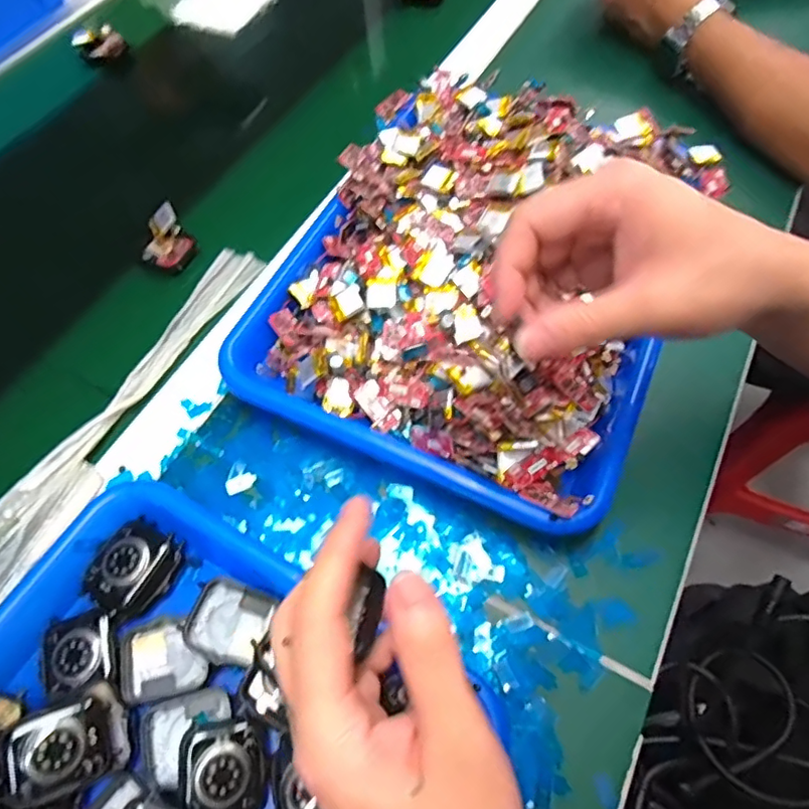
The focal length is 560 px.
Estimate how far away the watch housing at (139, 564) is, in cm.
30.6
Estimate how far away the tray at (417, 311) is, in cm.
38.4
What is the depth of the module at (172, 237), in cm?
43.6
